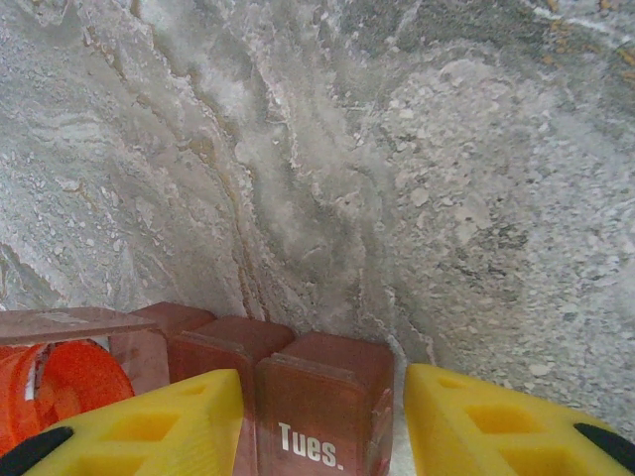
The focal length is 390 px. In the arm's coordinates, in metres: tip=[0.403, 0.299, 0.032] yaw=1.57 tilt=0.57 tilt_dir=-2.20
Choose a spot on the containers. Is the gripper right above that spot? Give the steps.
Containers: at (323, 397)
Where the gripper would land: (323, 385)
Error right in the image ≈ 0.005 m
Error up in the image ≈ 0.003 m
Image right, in the arm's axes = (cos(yaw), sin(yaw)) = (cos(1.57), sin(1.57)) = (0.001, 1.000)
Image up, in the arm's axes = (-sin(yaw), cos(yaw)) = (-1.000, 0.001)
Move = error right · image right + error up · image up = 0.005 · (0.001, 1.000) + 0.003 · (-1.000, 0.001) = (-0.003, 0.005) m
Target = tip + move = (0.403, 0.299) + (-0.003, 0.005) = (0.400, 0.304) m
Length of the move = √((-0.003)² + 0.005²) = 0.006 m
Lined up (within 0.02 m)? 0.006 < 0.02, so yes
